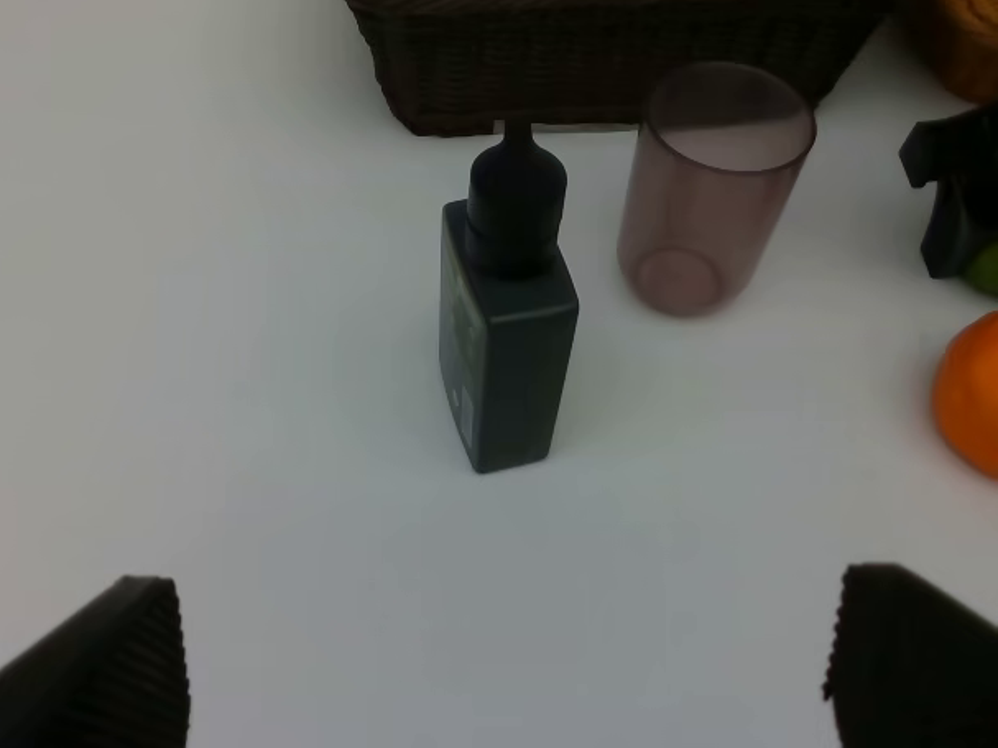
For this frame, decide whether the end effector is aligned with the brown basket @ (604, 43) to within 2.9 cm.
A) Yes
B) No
B) No
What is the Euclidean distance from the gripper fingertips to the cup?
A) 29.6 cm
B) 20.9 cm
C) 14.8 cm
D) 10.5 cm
A) 29.6 cm
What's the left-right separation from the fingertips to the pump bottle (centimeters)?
Right by 0.7 cm
